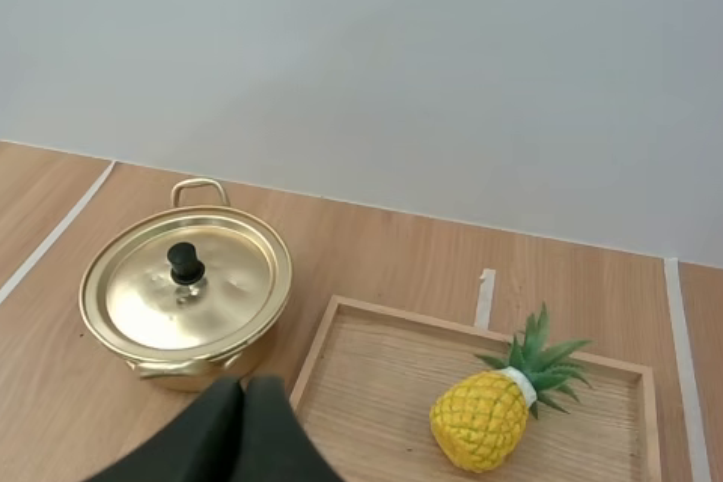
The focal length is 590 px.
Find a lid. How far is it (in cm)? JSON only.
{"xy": [193, 282], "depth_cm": 46.4}
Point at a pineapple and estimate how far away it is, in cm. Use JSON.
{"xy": [478, 419], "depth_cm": 38.1}
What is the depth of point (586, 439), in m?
0.425
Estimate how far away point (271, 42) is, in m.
0.528
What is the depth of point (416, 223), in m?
0.609
